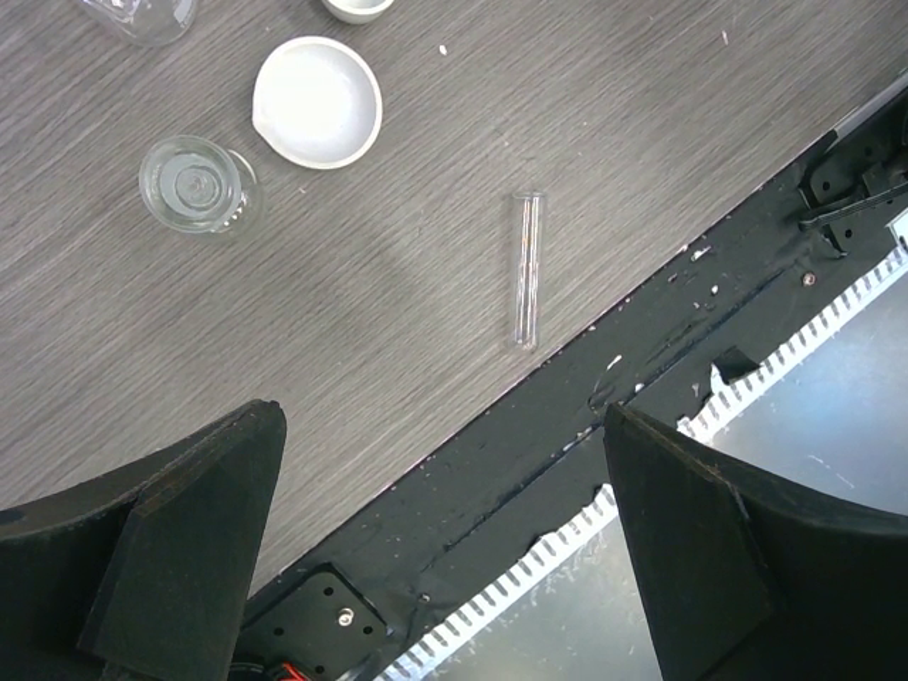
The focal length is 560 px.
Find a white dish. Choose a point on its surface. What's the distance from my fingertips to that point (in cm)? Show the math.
Where the fingertips would meet: at (442, 411), depth ~ 14.9 cm
White dish: at (317, 98), depth ~ 29.3 cm
Forward = object depth - fingertip depth = 29.3 - 14.9 = 14.4 cm
Right of the fingertips ~ -7.0 cm
Down from the fingertips ~ -14.8 cm
Straight-line distance = sqrt(forward**2 + right**2 + down**2) = sqrt(14.4**2 + (-7.0)**2 + (-14.8)**2) = 21.8 cm
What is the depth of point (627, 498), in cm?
13.0
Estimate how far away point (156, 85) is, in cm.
28.8
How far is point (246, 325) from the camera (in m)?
0.32
